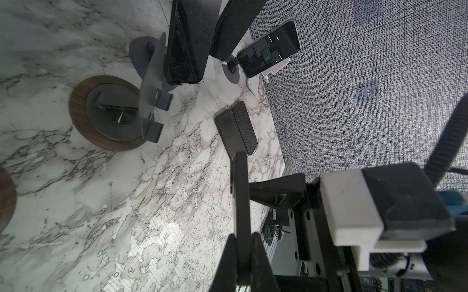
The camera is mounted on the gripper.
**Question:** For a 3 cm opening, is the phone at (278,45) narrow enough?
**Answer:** no

